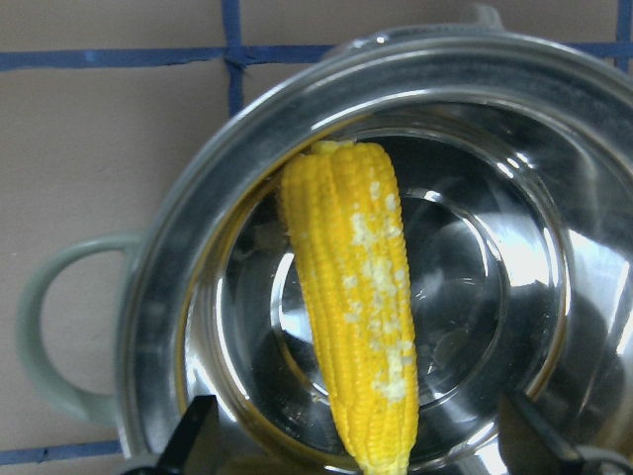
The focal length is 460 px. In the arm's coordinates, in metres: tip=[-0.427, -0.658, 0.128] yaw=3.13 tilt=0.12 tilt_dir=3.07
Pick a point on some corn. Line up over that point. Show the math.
Corn: at (339, 188)
Spot straight below the gripper: (336, 359)
Error right in the picture ≈ 0.001 m
Error up in the picture ≈ 0.074 m
Picture right, in the arm's axes = (cos(yaw), sin(yaw)) = (cos(3.13), sin(3.13)) = (-1.000, 0.012)
Picture up, in the arm's axes = (-sin(yaw), cos(yaw)) = (-0.012, -1.000)
Move = error right * picture right + error up * picture up = 0.001 * (-1.000, 0.012) + 0.074 * (-0.012, -1.000) = (-0.002, -0.074) m
New position = tip + move = (-0.427, -0.658) + (-0.002, -0.074) = (-0.429, -0.732) m
Length of the move = sqrt((-0.002)^2 + (-0.074)^2) = 0.074 m
Lined up before moving (within 0.02 m)? 0.074 >= 0.02, so no
